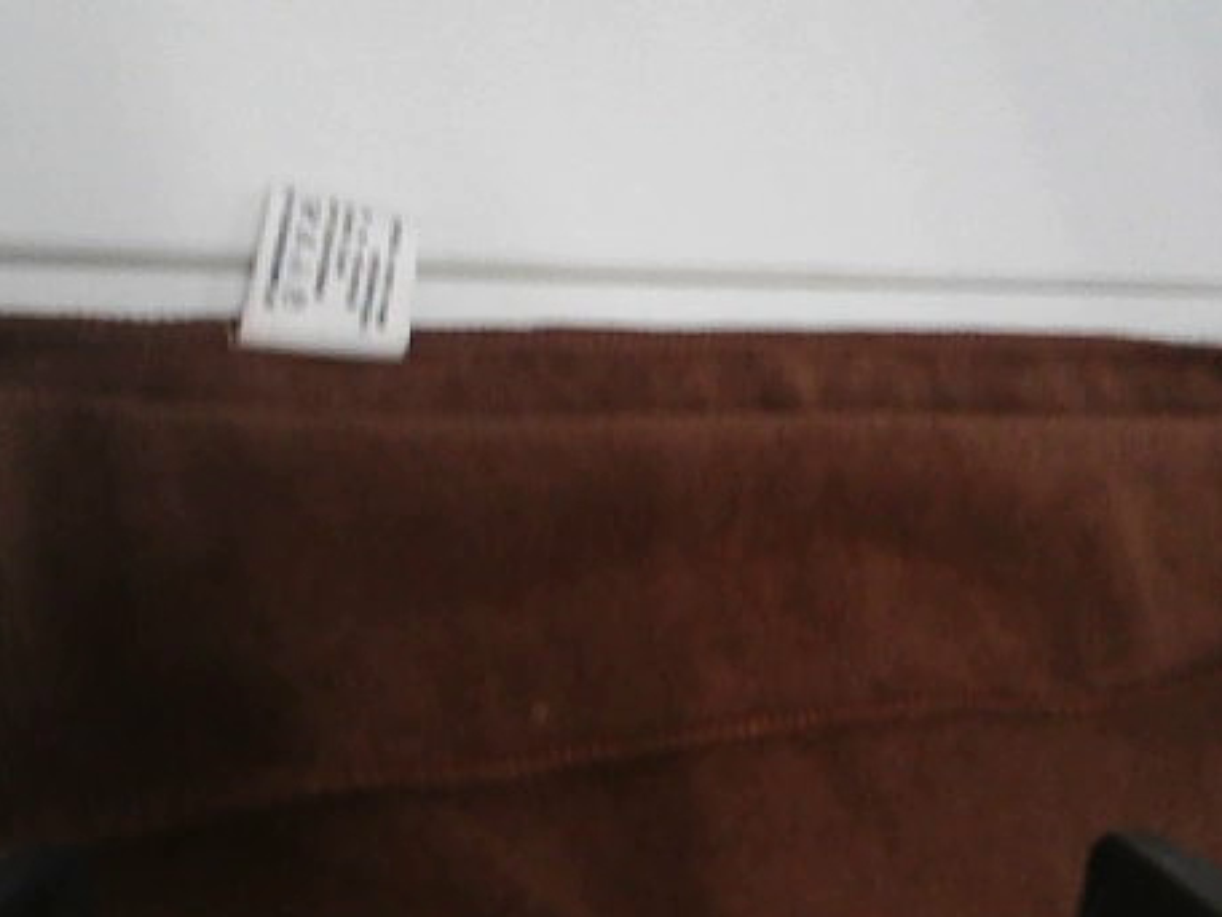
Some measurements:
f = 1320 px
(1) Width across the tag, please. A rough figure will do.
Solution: 26 mm
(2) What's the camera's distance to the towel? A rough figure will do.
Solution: 218 mm
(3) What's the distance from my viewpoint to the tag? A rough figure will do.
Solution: 219 mm
